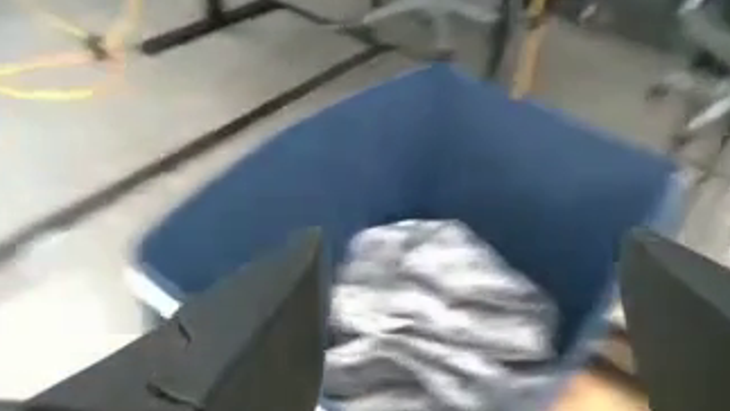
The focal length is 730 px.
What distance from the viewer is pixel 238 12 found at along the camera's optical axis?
291.5 cm

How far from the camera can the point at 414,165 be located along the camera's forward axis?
72.1cm

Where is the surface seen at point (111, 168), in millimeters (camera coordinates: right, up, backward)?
(-724, 111, -2137)

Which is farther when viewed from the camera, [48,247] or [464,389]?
[48,247]

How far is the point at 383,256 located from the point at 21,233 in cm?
155.8

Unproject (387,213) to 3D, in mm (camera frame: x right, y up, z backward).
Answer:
(22, -6, -703)

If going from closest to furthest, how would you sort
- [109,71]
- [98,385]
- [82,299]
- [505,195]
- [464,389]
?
[98,385]
[464,389]
[505,195]
[82,299]
[109,71]

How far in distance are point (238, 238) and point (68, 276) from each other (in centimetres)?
137.9

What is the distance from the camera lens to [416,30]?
270.4 cm

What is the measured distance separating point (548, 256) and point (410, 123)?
0.598 ft

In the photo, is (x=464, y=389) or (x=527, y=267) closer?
(x=464, y=389)

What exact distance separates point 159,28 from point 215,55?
0.941 ft

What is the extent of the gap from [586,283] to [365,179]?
8.85 inches

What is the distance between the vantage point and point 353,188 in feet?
2.18

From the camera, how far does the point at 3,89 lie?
7.956 feet

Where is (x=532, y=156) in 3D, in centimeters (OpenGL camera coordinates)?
(15.7, 4.6, -67.9)

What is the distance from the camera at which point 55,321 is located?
5.570ft

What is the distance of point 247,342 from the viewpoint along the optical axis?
0.07 meters

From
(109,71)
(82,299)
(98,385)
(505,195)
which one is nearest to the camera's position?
(98,385)

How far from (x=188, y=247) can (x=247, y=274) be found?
1.528 ft

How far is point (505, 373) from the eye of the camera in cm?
53.7

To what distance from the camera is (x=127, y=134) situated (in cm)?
227.2

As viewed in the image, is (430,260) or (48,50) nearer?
(430,260)
